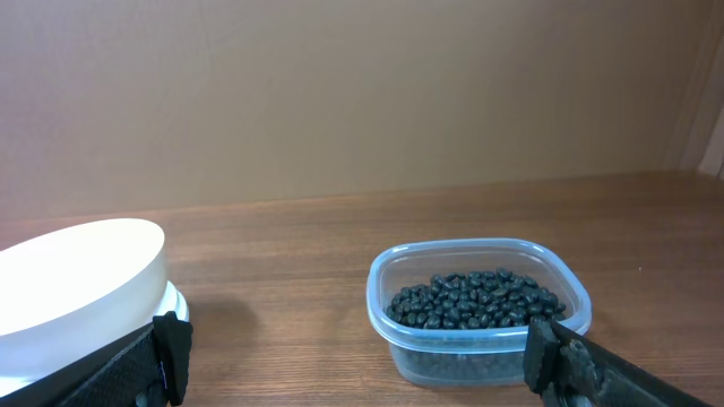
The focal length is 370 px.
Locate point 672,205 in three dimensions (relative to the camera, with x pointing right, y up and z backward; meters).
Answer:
(0.441, -0.003, -0.509)

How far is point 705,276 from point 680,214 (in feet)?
0.481

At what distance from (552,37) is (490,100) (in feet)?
0.384

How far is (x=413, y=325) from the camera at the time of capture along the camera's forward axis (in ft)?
0.932

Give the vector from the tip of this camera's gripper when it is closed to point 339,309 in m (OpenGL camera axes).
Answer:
(-0.019, -0.075, -0.283)

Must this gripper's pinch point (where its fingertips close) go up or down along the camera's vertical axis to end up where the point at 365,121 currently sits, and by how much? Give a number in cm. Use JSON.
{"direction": "up", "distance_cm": 16.3}

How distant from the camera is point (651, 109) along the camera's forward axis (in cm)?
56.7

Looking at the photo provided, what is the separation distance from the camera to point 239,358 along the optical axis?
0.331 meters

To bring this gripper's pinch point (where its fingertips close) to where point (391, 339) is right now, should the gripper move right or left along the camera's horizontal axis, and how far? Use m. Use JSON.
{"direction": "right", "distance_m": 0.024}

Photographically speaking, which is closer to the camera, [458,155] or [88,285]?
[88,285]

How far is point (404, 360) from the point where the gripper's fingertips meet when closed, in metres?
0.207

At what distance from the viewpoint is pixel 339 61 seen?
541 mm

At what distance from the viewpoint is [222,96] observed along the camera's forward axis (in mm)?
565

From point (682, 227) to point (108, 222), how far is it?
67.1 centimetres

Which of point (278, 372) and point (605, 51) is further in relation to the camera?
point (605, 51)

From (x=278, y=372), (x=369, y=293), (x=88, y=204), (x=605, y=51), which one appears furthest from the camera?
(x=88, y=204)

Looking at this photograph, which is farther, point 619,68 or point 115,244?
point 619,68

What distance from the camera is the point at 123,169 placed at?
2.035ft

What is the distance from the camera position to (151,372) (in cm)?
8.1

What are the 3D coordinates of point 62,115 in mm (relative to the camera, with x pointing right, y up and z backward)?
(-472, 139, -580)

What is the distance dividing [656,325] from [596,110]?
0.369 m

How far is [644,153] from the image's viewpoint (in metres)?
0.598

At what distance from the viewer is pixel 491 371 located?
0.865 ft

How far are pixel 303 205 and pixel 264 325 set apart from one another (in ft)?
0.903

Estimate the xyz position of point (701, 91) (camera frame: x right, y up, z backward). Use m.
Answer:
(0.523, 0.171, -0.554)

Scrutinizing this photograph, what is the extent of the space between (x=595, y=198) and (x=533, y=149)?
0.388 ft

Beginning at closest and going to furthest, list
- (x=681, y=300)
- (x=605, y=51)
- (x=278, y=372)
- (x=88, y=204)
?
(x=278, y=372), (x=681, y=300), (x=605, y=51), (x=88, y=204)
